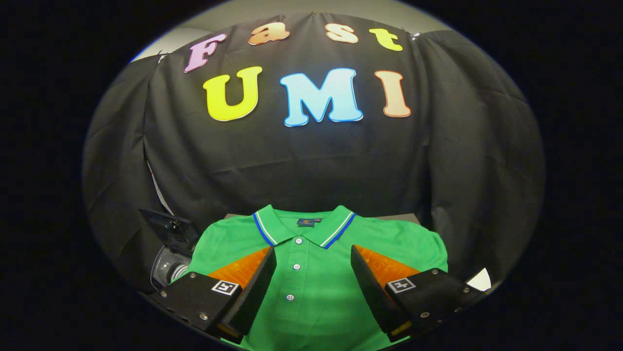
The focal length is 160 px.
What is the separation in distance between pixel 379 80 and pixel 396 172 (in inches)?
21.69

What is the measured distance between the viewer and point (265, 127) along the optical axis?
670 mm

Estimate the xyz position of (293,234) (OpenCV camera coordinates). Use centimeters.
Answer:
(-3.4, 8.9, 22.2)

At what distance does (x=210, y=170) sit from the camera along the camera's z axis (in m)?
0.690

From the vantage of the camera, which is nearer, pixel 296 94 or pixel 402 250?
pixel 402 250

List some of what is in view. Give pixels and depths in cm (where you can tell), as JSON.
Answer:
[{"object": "white scrap", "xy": [479, 281]}, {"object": "green polo shirt", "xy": [311, 292], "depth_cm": 13.6}, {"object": "small washing machine", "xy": [168, 265]}]

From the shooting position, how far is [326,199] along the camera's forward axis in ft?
2.664

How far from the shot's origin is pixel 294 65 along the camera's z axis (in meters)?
0.554

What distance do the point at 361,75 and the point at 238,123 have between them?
25.05 inches

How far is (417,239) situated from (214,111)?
919mm

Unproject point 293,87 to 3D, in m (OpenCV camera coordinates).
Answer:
(-0.105, -0.493, 0.603)

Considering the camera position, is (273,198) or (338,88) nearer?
(338,88)

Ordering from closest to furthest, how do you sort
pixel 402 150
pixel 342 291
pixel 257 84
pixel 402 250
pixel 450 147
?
pixel 342 291, pixel 402 250, pixel 450 147, pixel 257 84, pixel 402 150

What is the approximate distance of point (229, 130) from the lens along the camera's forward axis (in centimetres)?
64.5

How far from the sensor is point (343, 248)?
0.192 meters

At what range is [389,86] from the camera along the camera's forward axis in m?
0.580

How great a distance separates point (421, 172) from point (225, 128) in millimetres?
1033

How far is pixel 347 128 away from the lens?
67.4 centimetres
